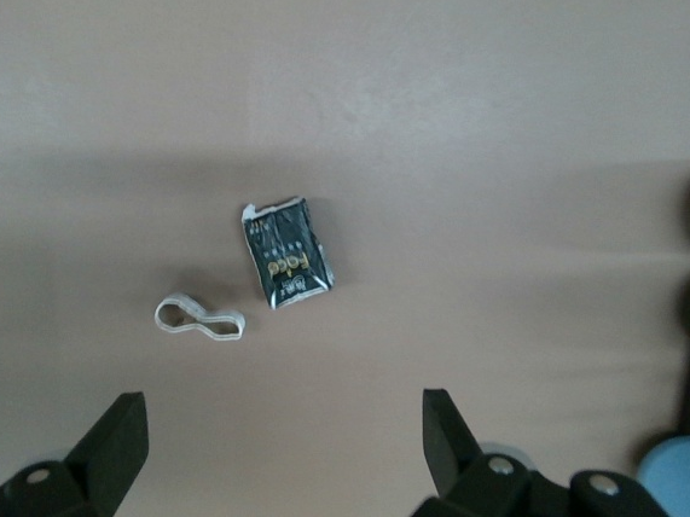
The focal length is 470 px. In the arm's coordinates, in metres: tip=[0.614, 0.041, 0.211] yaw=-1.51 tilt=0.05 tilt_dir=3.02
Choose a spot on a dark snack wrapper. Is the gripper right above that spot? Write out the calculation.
Dark snack wrapper: at (290, 260)
Going straight down, the gripper lands at: (301, 268)
Offset right in the picture ≈ -0.008 m
Offset up in the picture ≈ 0.006 m
Picture right, in the arm's axes = (cos(yaw), sin(yaw)) = (cos(-1.51), sin(-1.51)) = (0.061, -0.998)
Picture up, in the arm's axes = (-sin(yaw), cos(yaw)) = (0.998, 0.061)
Move = offset right × picture right + offset up × picture up = -0.008 × (0.061, -0.998) + 0.006 × (0.998, 0.061) = (0.006, 0.008) m
Goal = tip + move = (0.614, 0.041) + (0.006, 0.008) = (0.620, 0.049) m
Length of the move = √(0.006² + 0.008²) = 0.010 m
Lined up (within 0.02 m)? 0.010 < 0.02, so yes
